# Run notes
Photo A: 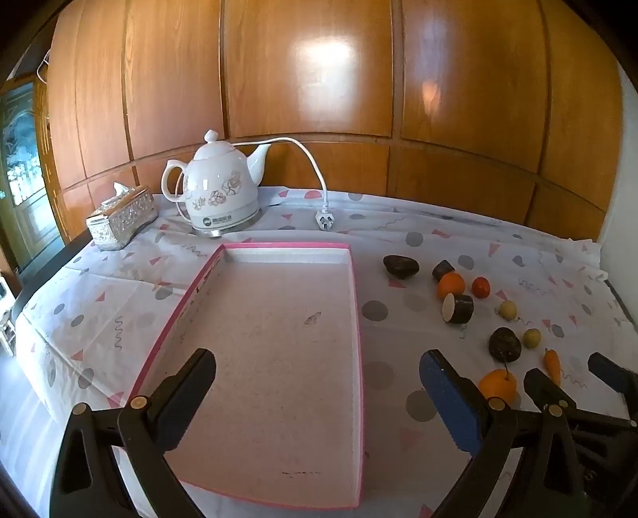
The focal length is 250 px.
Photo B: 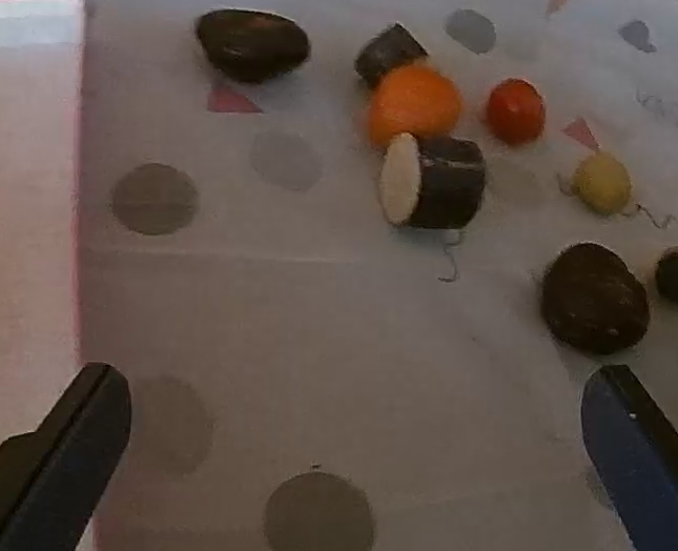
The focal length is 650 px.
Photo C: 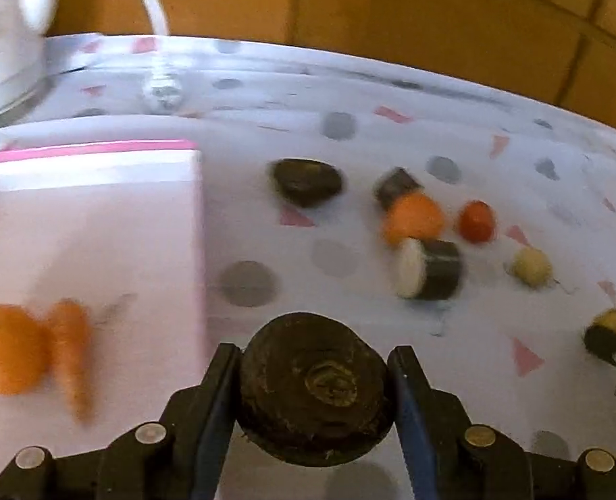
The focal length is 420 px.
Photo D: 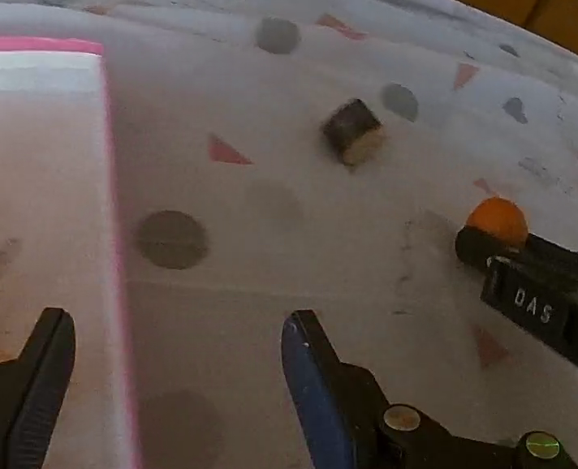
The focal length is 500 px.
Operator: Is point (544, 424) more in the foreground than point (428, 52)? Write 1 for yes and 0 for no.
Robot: 1
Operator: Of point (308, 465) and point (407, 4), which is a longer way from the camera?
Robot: point (407, 4)
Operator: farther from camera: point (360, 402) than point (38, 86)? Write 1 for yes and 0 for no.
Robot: 0
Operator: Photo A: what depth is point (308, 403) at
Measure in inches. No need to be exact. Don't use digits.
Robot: seven inches
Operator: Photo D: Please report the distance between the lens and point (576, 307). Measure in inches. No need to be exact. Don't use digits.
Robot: six inches
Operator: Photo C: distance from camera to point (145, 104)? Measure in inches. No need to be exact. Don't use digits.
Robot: thirteen inches
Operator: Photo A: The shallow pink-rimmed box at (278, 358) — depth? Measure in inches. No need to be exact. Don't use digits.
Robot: nine inches
